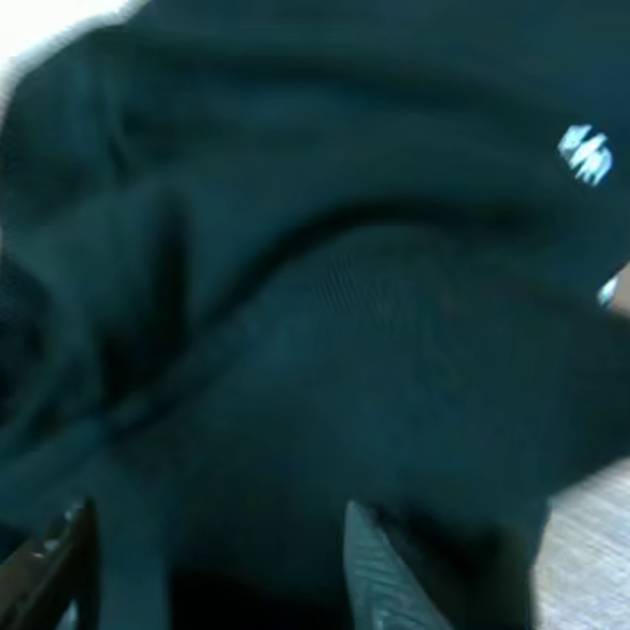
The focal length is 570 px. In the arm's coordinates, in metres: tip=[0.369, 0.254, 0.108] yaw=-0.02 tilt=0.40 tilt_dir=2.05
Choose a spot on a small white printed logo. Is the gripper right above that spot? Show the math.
Small white printed logo: pixel (585, 152)
Spot straight below the gripper: (290, 409)
Offset right in the picture: about 0.074 m
Offset up in the picture: about 0.071 m
Picture right, in the arm's axes = (cos(yaw), sin(yaw)) = (cos(-0.02), sin(-0.02)) = (1.000, -0.020)
Picture up, in the arm's axes = (-sin(yaw), cos(yaw)) = (0.020, 1.000)
Move = offset right * picture right + offset up * picture up = 0.074 * (1.000, -0.020) + 0.071 * (0.020, 1.000) = (0.075, 0.070) m
Goal = tip + move = (0.369, 0.254) + (0.075, 0.070) = (0.444, 0.324) m
Distance to move = sqrt(0.075^2 + 0.070^2) = 0.103 m
Lined up (within 0.02 m)? 0.103 >= 0.02, so no
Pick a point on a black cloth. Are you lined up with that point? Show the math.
Black cloth: pixel (315, 247)
Spot straight below the gripper: (290, 409)
Offset right in the picture: about 0.007 m
Offset up in the picture: about 0.048 m
Picture right, in the arm's axes = (cos(yaw), sin(yaw)) = (cos(-0.02), sin(-0.02)) = (1.000, -0.020)
Picture up, in the arm's axes = (-sin(yaw), cos(yaw)) = (0.020, 1.000)
Move = offset right * picture right + offset up * picture up = 0.007 * (1.000, -0.020) + 0.048 * (0.020, 1.000) = (0.008, 0.048) m
Goal = tip + move = (0.369, 0.254) + (0.008, 0.048) = (0.377, 0.302) m
Distance to move = sqrt(0.008^2 + 0.048^2) = 0.049 m
Lined up (within 0.02 m)? 0.049 >= 0.02, so no
